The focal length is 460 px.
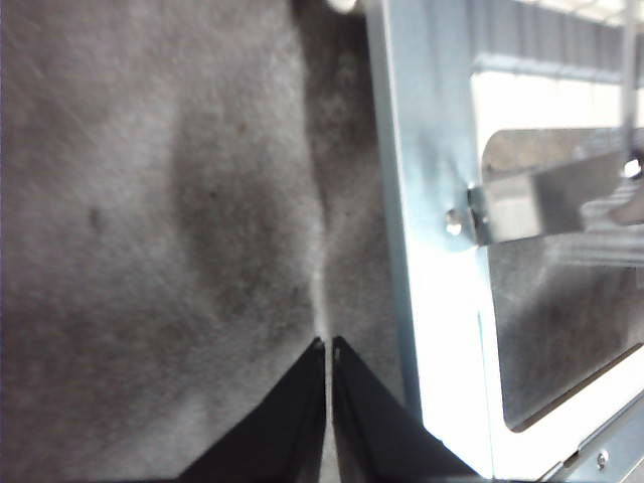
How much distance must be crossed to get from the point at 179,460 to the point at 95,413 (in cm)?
2.5

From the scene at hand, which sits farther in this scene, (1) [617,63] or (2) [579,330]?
(2) [579,330]

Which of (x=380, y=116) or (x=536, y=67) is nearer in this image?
(x=380, y=116)

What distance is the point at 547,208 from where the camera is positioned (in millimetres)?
109

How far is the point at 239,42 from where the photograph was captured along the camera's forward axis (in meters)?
0.123

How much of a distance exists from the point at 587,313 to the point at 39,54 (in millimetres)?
238

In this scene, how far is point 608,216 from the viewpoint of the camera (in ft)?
0.394

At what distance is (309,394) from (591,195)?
0.078 meters

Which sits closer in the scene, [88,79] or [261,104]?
[88,79]

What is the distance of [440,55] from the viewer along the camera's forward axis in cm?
11.1

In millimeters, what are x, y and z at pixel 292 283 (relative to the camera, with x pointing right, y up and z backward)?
(-11, -12, -133)

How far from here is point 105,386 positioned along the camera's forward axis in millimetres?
104

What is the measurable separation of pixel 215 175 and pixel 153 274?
3.0 centimetres

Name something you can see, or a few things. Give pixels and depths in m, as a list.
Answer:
- grey felt-like table cover (152, 221): 0.110 m

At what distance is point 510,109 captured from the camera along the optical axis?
0.167m

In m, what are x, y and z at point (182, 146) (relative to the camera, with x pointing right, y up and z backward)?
(-0.037, 0.024, -0.114)

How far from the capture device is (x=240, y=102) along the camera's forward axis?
123 millimetres

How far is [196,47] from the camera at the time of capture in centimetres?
11.7
